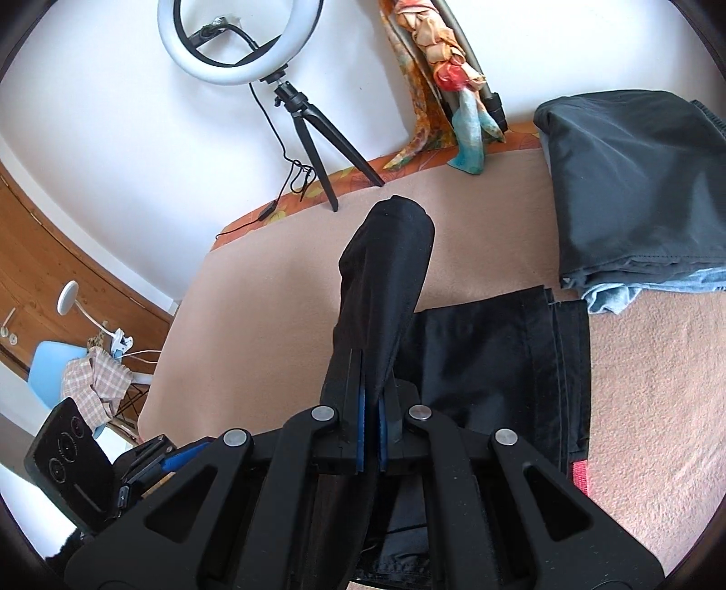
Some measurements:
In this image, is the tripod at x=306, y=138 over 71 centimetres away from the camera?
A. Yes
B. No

B. No

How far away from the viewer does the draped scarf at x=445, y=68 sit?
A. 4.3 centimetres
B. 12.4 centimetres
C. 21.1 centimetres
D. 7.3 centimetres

C. 21.1 centimetres

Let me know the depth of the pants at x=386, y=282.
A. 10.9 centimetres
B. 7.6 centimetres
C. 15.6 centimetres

A. 10.9 centimetres

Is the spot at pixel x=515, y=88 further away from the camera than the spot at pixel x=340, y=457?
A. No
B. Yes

B. Yes

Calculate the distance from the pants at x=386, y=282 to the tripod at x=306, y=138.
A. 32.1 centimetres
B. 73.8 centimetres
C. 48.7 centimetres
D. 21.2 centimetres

A. 32.1 centimetres

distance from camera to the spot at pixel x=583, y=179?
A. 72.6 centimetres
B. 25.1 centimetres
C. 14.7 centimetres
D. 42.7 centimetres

C. 14.7 centimetres

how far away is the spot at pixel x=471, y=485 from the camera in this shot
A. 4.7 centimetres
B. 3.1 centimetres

A. 4.7 centimetres

